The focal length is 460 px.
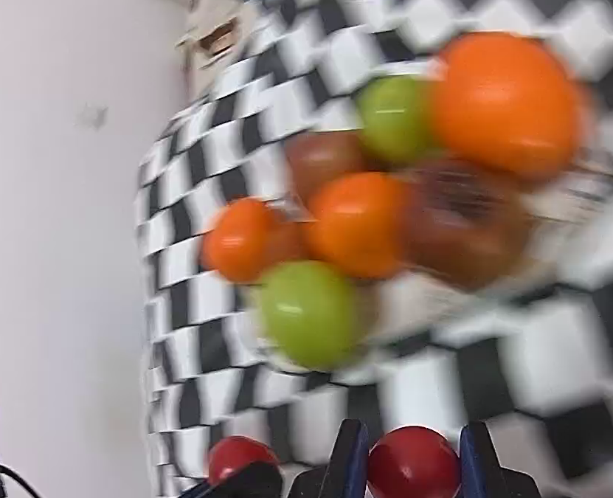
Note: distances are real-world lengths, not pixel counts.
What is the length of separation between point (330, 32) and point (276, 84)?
70 mm

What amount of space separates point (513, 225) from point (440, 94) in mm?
76

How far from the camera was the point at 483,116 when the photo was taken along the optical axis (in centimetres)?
19.0

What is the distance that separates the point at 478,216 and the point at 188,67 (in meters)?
1.610

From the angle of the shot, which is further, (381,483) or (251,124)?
(251,124)

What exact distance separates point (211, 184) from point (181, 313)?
120 mm

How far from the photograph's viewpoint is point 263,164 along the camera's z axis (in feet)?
1.246

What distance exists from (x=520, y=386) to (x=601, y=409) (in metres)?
0.038

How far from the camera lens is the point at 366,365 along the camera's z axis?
255 mm

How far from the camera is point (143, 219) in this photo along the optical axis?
48.7 cm

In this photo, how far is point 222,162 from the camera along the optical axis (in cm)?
40.9

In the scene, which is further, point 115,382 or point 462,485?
point 115,382

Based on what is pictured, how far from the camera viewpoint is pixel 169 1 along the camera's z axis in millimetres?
1658

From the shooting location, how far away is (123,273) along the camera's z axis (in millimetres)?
1226

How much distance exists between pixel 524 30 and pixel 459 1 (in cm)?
5.5

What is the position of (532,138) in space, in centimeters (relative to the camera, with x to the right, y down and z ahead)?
(9.8, -5.3, 18.2)

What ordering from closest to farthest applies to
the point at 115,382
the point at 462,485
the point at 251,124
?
1. the point at 462,485
2. the point at 251,124
3. the point at 115,382

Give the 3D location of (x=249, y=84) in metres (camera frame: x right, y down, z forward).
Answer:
(-0.059, -0.156, 0.414)

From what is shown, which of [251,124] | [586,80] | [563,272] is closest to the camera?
[563,272]

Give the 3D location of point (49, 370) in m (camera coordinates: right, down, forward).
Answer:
(-0.673, 0.271, 1.003)

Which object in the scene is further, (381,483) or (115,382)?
(115,382)

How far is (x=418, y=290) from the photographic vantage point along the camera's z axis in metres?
0.255

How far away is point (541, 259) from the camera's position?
7.50 inches
